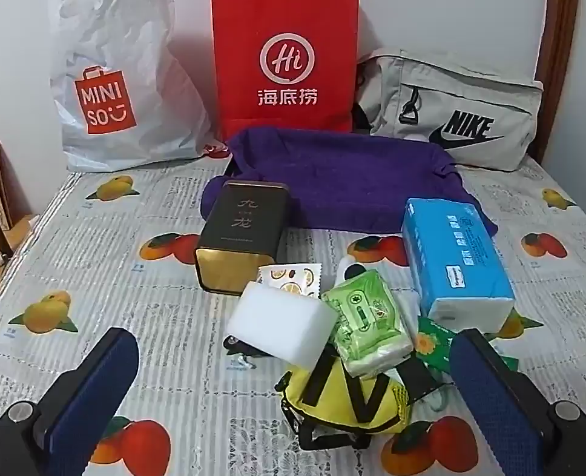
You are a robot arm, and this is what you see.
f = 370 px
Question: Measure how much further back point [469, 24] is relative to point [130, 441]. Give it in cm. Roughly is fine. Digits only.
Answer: 37

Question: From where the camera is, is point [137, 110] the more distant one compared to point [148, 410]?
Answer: Yes.

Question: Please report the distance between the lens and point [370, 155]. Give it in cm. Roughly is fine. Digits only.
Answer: 60

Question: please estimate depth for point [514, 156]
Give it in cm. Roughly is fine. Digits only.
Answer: 60

